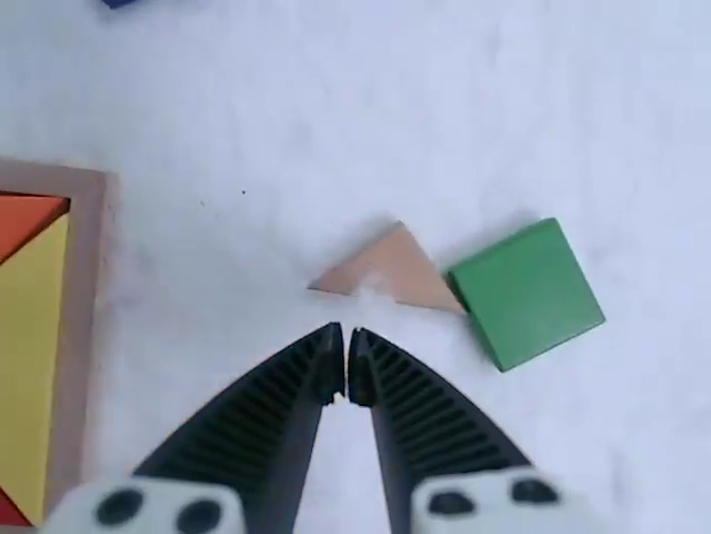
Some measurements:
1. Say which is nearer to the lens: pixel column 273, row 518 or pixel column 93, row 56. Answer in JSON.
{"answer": "pixel column 273, row 518"}
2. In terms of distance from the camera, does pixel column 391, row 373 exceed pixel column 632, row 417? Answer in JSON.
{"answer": false}
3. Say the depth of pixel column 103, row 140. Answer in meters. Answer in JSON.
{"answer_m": 0.151}
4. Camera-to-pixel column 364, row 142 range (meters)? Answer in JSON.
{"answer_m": 0.154}
